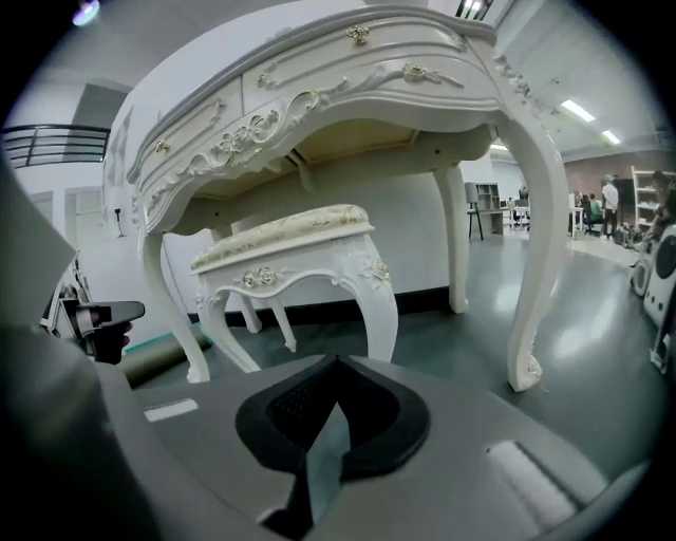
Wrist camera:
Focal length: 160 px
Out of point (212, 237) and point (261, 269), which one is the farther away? Point (212, 237).
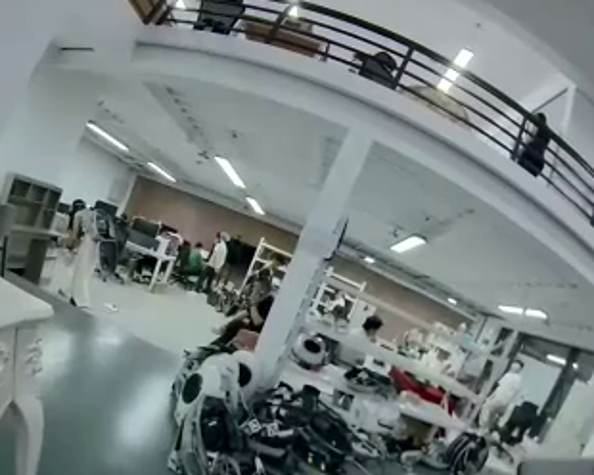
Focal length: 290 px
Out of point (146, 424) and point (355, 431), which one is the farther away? Point (355, 431).
